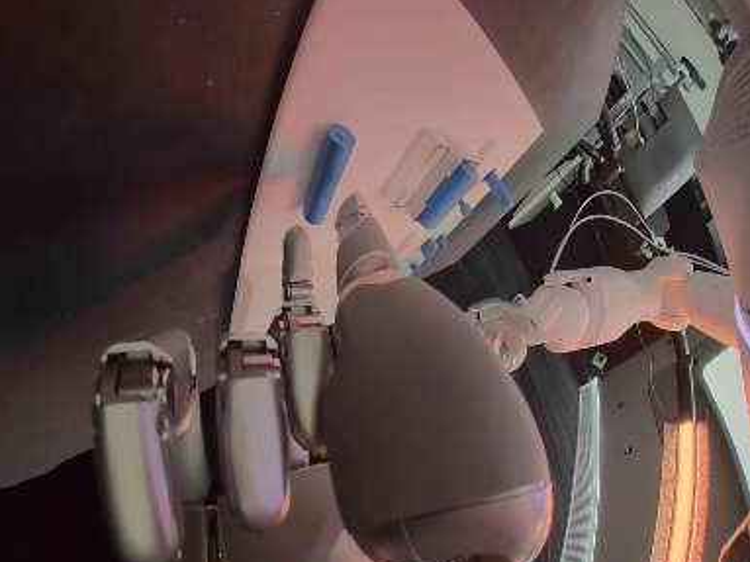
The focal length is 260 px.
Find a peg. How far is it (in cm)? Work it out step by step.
Pixel: (328, 171)
Endpoints: (308, 222), (344, 127)
Size in pixels = √((344 − 308)² + (222 − 127)²) = 102 px
Physical size ≈ 4.9 cm
Distance from the camera = focal length × physical size / size in pixels = 260 × 4.9 / 102 = 12.5 cm
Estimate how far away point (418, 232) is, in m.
0.319
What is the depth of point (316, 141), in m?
0.122
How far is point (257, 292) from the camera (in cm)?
20.8
